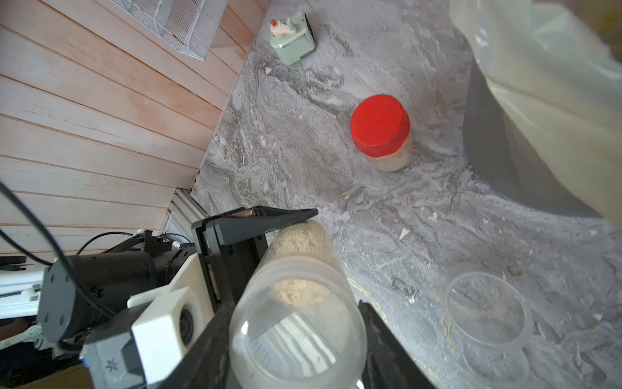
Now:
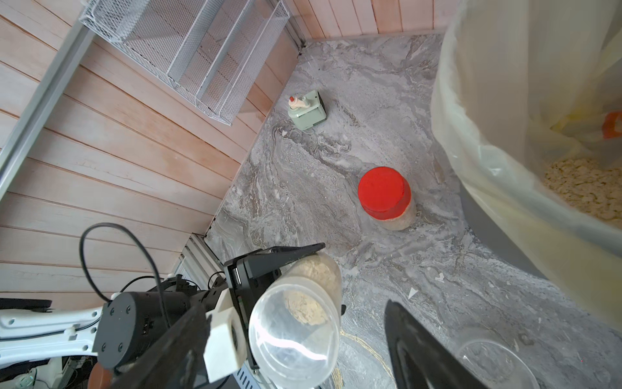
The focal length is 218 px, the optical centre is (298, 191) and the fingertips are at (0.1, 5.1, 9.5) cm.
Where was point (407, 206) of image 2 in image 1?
[403, 142]
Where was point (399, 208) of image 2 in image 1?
[395, 143]
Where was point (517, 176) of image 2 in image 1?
[584, 42]
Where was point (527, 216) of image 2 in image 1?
[578, 116]
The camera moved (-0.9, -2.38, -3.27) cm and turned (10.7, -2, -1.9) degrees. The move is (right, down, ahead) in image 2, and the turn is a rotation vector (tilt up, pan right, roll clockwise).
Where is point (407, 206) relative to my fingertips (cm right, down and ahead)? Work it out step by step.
Match in image 1: (403, 142)
Lens distortion: small, but non-square pixels can throw off triangulation
Depth by eye ~ 30.8 cm
Right of the camera = (x - centre x) * depth / focal length = (407 - 298) * 30.8 / 218 = 15.4 cm
Down from the camera = (y - centre y) * depth / focal length = (206 - 191) * 30.8 / 218 = 2.1 cm
From the fingertips = (right, down, depth) - fingertips = (15.4, 2.1, 30.8) - (0.1, 5.1, 9.5) = (15.3, -3.0, 21.3) cm
Between the fingers? no
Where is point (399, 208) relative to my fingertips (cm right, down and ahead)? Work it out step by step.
Match in image 1: (395, 143)
Lens distortion: small, but non-square pixels can throw off triangulation
Depth by eye ~ 30.0 cm
Right of the camera = (x - centre x) * depth / focal length = (399 - 298) * 30.0 / 218 = 13.9 cm
Down from the camera = (y - centre y) * depth / focal length = (208 - 191) * 30.0 / 218 = 2.3 cm
From the fingertips = (right, down, depth) - fingertips = (13.9, 2.3, 30.0) - (0.1, 5.1, 9.5) = (13.8, -2.8, 20.5) cm
Between the fingers? no
